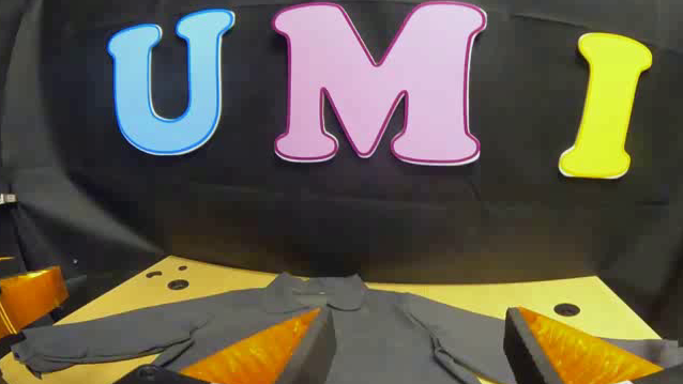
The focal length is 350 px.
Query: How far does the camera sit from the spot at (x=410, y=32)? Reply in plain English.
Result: I'd say 502 millimetres.
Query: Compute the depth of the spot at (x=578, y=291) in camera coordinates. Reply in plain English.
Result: Estimated at 616 millimetres.
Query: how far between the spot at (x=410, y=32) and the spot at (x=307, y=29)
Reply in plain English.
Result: I'd say 176 millimetres.
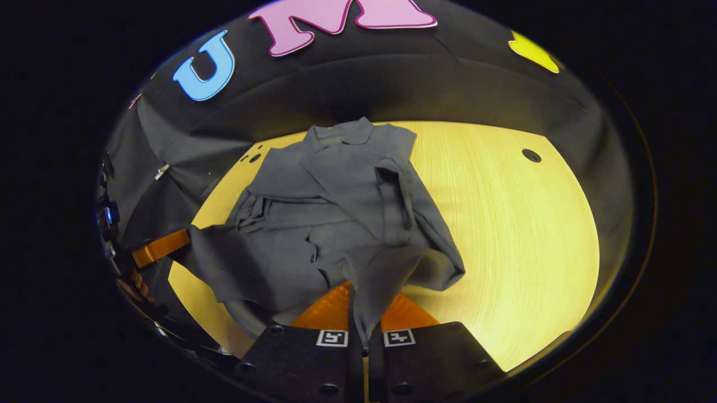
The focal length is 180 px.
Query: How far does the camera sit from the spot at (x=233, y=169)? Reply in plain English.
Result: I'd say 584 millimetres.
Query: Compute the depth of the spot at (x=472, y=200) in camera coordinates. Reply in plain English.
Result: Estimated at 252 millimetres.
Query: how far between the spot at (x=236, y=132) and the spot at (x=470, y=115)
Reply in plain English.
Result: I'd say 853 millimetres.
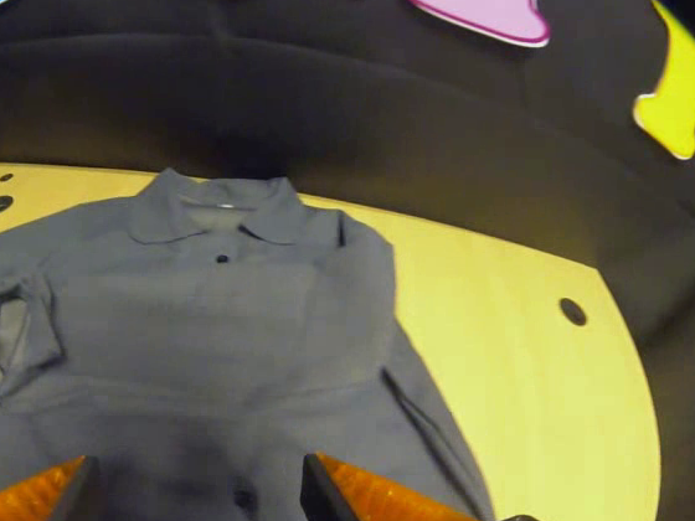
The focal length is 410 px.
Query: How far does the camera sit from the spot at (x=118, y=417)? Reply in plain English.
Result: I'd say 237 millimetres.
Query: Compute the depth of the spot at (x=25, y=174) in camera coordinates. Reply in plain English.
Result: Estimated at 489 millimetres.
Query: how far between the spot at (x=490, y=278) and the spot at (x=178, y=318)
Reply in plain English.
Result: I'd say 408 millimetres.
